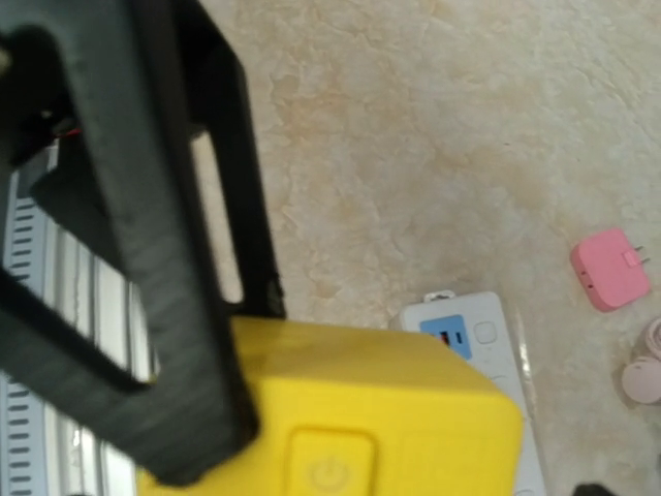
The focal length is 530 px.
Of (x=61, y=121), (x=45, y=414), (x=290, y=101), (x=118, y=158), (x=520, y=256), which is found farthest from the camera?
(x=290, y=101)

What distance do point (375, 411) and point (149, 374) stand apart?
0.349 metres

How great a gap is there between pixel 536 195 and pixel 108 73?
0.449m

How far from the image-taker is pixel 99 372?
6.7cm

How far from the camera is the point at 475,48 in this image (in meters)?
0.511

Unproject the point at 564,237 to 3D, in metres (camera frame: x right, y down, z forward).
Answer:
(0.210, -0.010, 0.440)

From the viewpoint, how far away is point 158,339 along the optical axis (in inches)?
2.53

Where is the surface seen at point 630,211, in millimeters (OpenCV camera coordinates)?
(286, -35, 453)

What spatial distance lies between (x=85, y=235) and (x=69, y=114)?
0.118 ft

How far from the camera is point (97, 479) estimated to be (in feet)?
1.167

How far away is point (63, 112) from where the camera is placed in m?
0.083

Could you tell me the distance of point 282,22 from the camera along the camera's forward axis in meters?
0.513

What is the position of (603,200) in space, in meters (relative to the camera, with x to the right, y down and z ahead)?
(0.259, -0.044, 0.455)

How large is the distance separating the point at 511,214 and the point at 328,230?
0.161 meters

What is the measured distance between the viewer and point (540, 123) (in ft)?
1.580

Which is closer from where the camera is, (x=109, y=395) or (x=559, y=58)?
(x=109, y=395)

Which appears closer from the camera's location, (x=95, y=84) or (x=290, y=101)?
(x=95, y=84)

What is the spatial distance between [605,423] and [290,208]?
0.315 meters

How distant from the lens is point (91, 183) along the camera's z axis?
112 mm

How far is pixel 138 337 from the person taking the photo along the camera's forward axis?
39.4cm

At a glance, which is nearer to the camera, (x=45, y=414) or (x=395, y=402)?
(x=395, y=402)

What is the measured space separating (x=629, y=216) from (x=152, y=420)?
494 mm

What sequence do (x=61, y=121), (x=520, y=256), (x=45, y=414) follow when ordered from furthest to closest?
(x=520, y=256)
(x=45, y=414)
(x=61, y=121)
